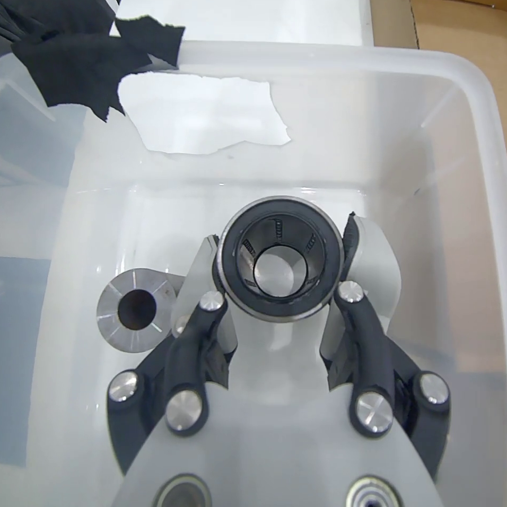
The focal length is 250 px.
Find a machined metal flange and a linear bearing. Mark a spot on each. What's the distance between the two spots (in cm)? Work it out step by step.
Machined metal flange: at (113, 297), depth ≈ 11.6 cm
Linear bearing: at (232, 255), depth ≈ 10.6 cm
Gap across the image ≈ 6.1 cm
Depth gap = 11.6 - 10.6 = 1.0 cm
Distance = √(gap across the image² + depth gap²) = √(6.1² + 1.0²) = 6.2 cm
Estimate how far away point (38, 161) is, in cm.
11.8
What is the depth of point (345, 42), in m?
0.217
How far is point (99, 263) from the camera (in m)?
0.168
